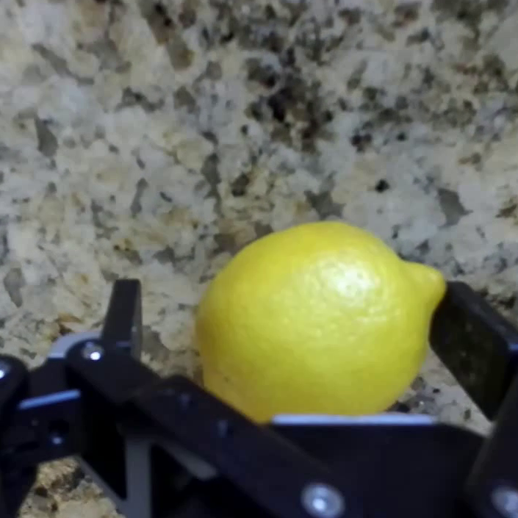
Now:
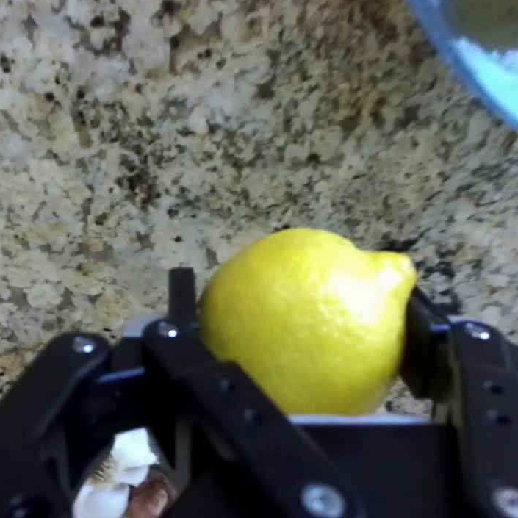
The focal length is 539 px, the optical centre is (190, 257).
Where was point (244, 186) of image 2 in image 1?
[490, 54]
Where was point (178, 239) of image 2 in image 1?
[382, 187]
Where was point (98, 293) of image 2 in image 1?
hidden
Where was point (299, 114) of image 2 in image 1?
out of view
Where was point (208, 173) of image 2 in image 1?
[413, 48]
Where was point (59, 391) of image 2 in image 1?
on the gripper
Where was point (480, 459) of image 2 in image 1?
on the gripper
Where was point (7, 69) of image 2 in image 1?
out of view
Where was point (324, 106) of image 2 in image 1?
out of view
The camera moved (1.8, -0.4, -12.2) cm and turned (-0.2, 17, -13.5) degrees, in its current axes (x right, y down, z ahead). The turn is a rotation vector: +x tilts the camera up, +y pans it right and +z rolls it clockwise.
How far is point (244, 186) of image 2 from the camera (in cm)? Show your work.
In image 1: (490, 54)
Lens distortion: small
With the camera's turn undone = (490, 54) rotated by (0.2, -17, 13.5) degrees = (340, 125)
Parallax in x = 340 - 244 = 96 px
Pixels from centre = 340 - 190 = 150 px
Depth = (focal length · move right - pixels from centre · move ahead) / parallax = (539 · 1.8 - 150 · (-12.2)) / 96 = (970.2 - (-1830)) / 96 = 2800.2 / 96 = 29.2 cm
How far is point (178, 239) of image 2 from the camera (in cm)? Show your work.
In image 1: (382, 187)
Lens distortion: small
With the camera's turn undone = (382, 187) rotated by (0.2, -17, 13.5) degrees = (226, 215)
Parallax in x = 226 - 178 = 48 px
Pixels from centre = 226 - 190 = 36 px
Depth = (focal length · move right - pixels from centre · move ahead) / parallax = (539 · 1.8 - 36 · (-12.2)) / 48 = (970.2 - (-439.2)) / 48 = 1409.4 / 48 = 29.4 cm
